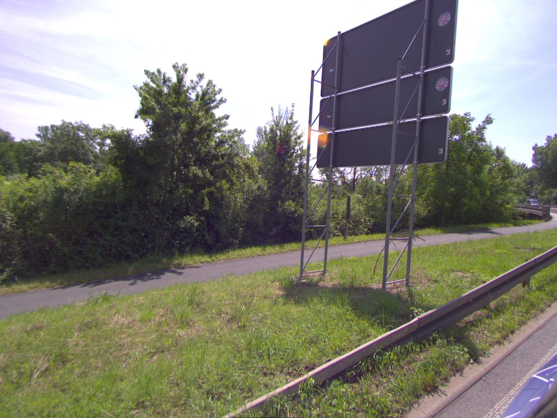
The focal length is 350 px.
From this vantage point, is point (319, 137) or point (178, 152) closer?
point (319, 137)

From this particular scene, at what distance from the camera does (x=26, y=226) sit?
383 inches

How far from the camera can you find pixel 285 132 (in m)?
15.4

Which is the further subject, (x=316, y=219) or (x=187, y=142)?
(x=316, y=219)

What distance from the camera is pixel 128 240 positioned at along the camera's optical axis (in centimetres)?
1036

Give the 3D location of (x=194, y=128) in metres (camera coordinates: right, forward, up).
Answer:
(-3.13, 12.72, 2.89)

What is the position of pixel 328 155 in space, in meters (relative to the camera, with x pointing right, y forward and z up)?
(1.12, 7.88, 1.16)

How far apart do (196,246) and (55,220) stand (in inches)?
171

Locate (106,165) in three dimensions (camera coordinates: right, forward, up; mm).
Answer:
(-5211, 10263, 1259)

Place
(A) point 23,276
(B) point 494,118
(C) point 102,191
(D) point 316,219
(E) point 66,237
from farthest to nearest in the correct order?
(B) point 494,118
(D) point 316,219
(C) point 102,191
(E) point 66,237
(A) point 23,276

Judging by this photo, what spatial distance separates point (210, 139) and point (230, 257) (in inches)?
190

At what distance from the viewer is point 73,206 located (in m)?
9.87

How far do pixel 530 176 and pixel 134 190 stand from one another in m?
28.4

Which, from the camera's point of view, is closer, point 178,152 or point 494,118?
point 178,152

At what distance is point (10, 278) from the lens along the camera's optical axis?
28.6ft

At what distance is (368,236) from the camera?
15.6 meters

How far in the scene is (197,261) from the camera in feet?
35.1

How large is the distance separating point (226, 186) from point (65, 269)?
220 inches

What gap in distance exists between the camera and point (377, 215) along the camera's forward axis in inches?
722

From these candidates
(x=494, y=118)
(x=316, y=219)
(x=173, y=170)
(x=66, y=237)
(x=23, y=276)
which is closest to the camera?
(x=23, y=276)

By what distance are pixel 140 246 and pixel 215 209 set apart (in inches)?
116

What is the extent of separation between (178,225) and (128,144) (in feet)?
9.58

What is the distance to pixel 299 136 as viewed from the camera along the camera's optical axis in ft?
51.1
